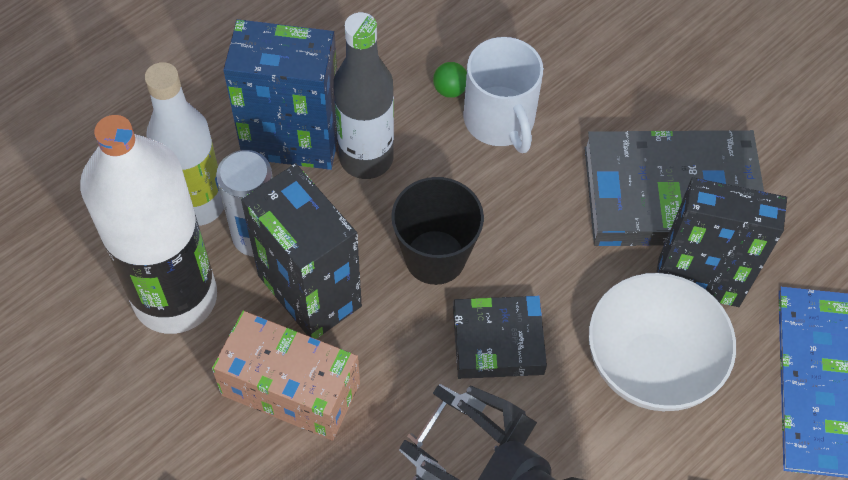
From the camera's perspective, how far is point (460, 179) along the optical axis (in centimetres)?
135.0

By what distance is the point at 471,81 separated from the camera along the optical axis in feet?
4.271

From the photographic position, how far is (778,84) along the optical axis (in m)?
1.417

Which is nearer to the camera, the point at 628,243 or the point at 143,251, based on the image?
the point at 143,251

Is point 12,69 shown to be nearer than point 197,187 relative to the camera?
No

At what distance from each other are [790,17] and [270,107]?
25.05 inches

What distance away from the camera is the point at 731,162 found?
1.330 meters

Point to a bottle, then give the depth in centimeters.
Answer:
(364, 102), 122.2 centimeters

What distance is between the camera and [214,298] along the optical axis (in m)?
1.269

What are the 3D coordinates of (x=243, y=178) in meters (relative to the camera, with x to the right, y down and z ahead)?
(-0.174, -0.059, 1.191)

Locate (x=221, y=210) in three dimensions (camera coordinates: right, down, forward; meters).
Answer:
(-0.216, -0.032, 1.323)

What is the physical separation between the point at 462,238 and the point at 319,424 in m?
0.254

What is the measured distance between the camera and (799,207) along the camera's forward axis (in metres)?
1.342

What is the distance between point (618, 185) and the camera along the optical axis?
131.4 cm

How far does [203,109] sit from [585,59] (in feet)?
1.443

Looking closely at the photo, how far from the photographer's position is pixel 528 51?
4.356 feet

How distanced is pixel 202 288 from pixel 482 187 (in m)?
0.326

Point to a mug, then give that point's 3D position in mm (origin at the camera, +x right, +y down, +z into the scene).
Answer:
(503, 78), at (89, -181, 1390)
